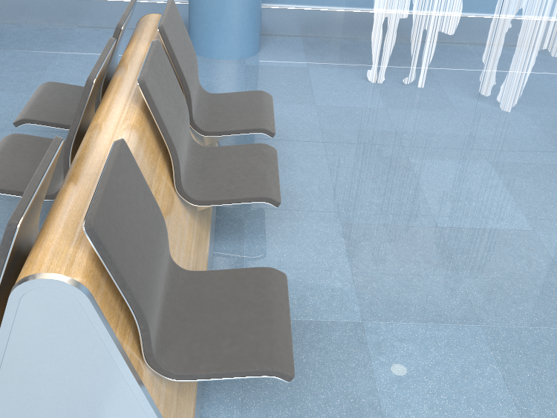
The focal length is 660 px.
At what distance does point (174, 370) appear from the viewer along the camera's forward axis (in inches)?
74.8

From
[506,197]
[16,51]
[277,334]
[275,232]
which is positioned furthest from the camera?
[16,51]

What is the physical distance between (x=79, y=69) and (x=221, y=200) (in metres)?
2.70

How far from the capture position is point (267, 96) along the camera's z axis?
11.9 ft

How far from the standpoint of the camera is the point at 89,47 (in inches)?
208

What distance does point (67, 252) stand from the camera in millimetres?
1681

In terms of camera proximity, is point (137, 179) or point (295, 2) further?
point (295, 2)

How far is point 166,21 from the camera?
3.08 m

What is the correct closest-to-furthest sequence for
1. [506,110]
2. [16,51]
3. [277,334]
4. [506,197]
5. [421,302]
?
[277,334] < [421,302] < [506,197] < [506,110] < [16,51]

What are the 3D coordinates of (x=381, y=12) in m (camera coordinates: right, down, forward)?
(0.73, -1.40, 4.74)

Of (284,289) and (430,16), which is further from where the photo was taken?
(430,16)

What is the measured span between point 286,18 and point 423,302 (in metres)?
3.61

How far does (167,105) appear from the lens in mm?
2643

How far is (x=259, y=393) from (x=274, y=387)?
2.4 inches

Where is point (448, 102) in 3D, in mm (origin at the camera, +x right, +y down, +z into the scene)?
(1216, -764, 4789)

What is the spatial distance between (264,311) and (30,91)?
10.2 ft

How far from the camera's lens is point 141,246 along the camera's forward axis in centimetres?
189

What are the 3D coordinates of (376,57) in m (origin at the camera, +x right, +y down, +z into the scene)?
(0.72, -1.12, 4.91)

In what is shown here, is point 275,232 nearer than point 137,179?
No

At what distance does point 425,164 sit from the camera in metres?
3.94

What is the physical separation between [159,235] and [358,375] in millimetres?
945

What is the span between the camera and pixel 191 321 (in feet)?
6.85

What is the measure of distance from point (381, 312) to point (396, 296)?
0.13 m
